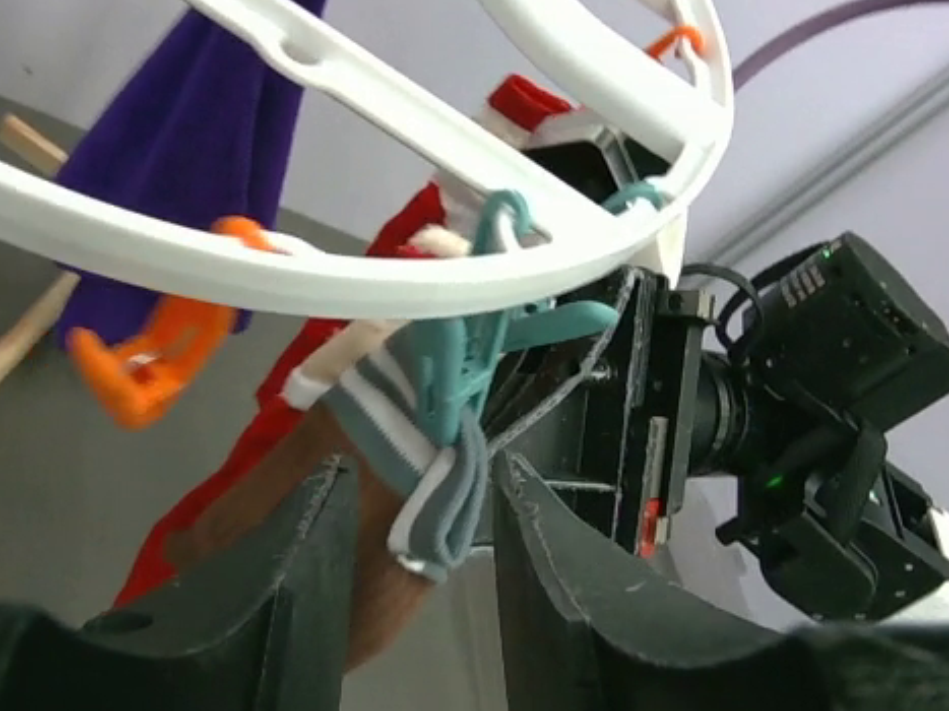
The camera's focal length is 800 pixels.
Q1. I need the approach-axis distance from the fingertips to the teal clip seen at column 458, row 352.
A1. 5.5 centimeters

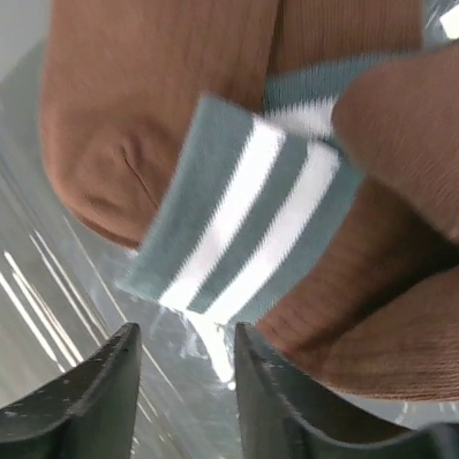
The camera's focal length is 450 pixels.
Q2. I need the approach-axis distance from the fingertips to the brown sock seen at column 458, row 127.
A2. 0.6 centimeters

